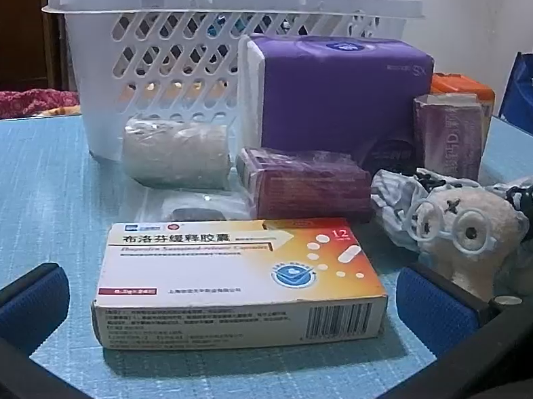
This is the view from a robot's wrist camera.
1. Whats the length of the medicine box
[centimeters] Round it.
12 cm
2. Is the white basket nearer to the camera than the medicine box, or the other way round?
The medicine box
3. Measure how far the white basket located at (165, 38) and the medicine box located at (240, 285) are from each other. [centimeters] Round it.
19 cm
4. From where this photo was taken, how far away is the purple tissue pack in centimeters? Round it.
30 cm
